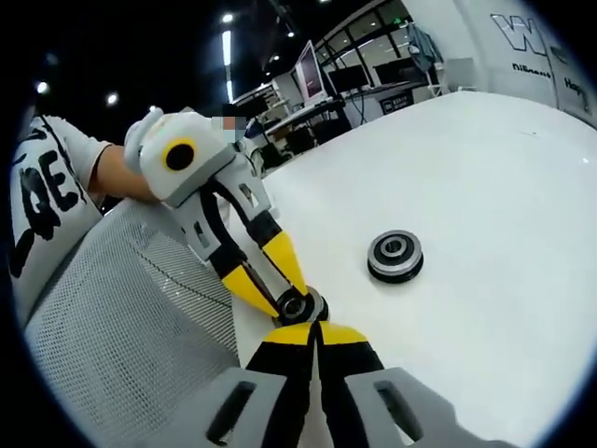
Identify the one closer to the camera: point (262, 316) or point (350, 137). point (262, 316)
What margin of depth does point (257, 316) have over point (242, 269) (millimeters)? 31
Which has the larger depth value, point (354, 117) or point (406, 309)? point (354, 117)
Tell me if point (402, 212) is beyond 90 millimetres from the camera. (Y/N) Y.
